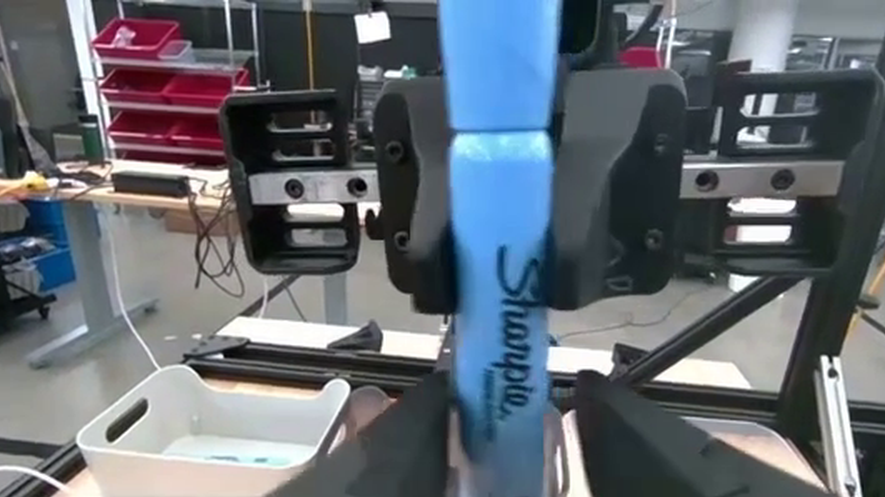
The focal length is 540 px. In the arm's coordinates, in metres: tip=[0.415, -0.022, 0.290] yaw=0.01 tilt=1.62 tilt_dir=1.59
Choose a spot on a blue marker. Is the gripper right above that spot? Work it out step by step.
Blue marker: pixel (499, 32)
Going straight down, the gripper lands at: (517, 399)
Gap right in the image: about -0.011 m
Gap up in the image: about -0.016 m (measured in the arm's xy plane; from this camera angle, the point appears above the landing spot)
Image right, in the arm's axes = (cos(yaw), sin(yaw)) = (cos(0.01), sin(0.01)) = (1.000, 0.010)
Image up, in the arm's axes = (-sin(yaw), cos(yaw)) = (-0.010, 1.000)
Move = gap right * image right + gap up * image up = -0.011 * (1.000, 0.010) + (-0.016) * (-0.010, 1.000) = (-0.011, -0.016) m
Target = tip + move = (0.415, -0.022) + (-0.011, -0.016) = (0.404, -0.038) m
Length of the move = sqrt((-0.011)^2 + (-0.016)^2) = 0.019 m
Lined up (within 0.02 m)? 0.019 < 0.02, so yes
